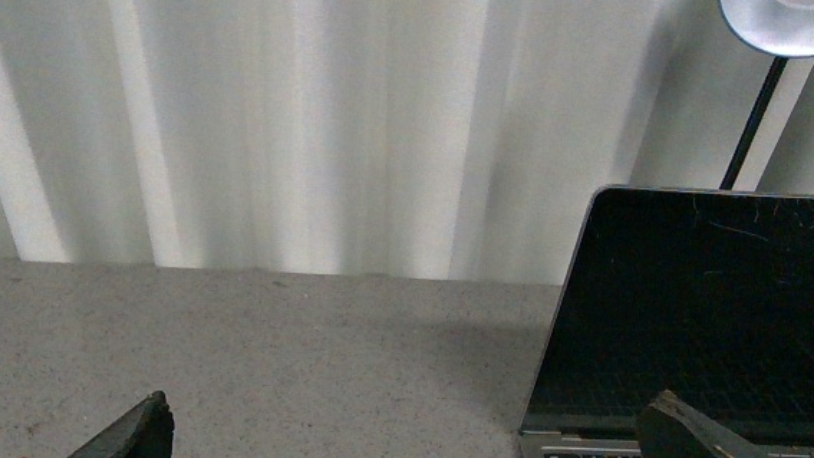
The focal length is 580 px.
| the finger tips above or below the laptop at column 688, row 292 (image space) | below |
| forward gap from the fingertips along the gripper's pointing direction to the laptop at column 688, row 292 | 23.5 centimeters |
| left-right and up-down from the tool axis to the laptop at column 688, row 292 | 20.4 centimeters to the right, 11.1 centimeters down |
